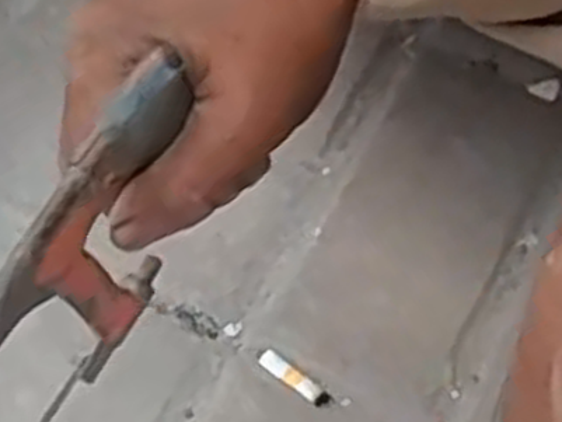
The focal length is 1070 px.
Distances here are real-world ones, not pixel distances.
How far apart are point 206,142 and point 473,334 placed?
0.26 m

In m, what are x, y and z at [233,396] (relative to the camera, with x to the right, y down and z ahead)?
(-0.023, 0.089, 0.515)

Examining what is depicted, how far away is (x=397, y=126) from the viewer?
581 mm

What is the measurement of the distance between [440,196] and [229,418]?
0.526ft

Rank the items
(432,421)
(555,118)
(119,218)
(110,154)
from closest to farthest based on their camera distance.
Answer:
(110,154)
(119,218)
(432,421)
(555,118)

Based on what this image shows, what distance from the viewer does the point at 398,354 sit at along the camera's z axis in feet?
1.73

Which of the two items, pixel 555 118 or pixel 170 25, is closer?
pixel 170 25

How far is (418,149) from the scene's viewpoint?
576 mm

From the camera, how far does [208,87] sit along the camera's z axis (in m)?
0.32

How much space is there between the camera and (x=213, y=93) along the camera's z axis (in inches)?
12.53

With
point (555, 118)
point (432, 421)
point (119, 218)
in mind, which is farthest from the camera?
point (555, 118)

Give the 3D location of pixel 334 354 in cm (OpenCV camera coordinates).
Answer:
(2.6, 6.9, 52.6)

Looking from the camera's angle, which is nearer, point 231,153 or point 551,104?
point 231,153

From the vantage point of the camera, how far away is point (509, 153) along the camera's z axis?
580 mm

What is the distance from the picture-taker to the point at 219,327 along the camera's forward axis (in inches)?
20.95

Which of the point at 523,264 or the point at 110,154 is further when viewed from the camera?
the point at 523,264

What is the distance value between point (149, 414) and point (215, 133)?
232 mm

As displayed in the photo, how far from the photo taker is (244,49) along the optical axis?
0.32 meters

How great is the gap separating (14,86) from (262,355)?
20.9 centimetres

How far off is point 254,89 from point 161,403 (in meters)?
0.24

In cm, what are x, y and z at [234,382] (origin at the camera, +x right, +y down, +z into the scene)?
(-2.2, 8.3, 51.9)

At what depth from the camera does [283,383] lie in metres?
0.52

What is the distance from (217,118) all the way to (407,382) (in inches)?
9.60
